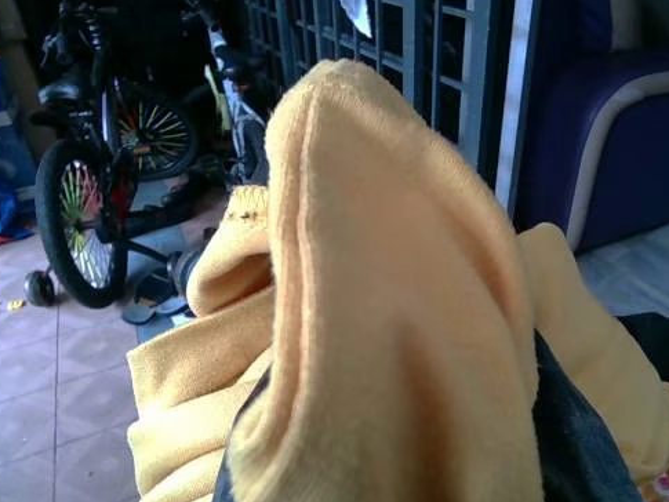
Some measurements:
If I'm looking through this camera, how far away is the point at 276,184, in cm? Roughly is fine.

About 6 centimeters

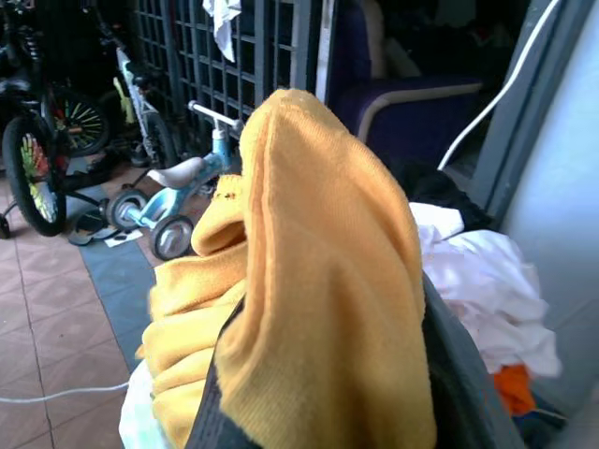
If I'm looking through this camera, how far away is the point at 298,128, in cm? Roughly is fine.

About 7 centimeters

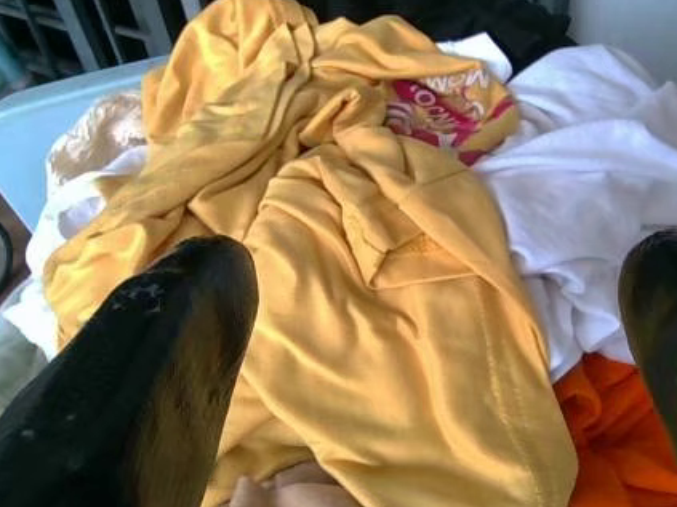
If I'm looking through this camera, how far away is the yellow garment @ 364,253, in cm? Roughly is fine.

About 21 centimeters

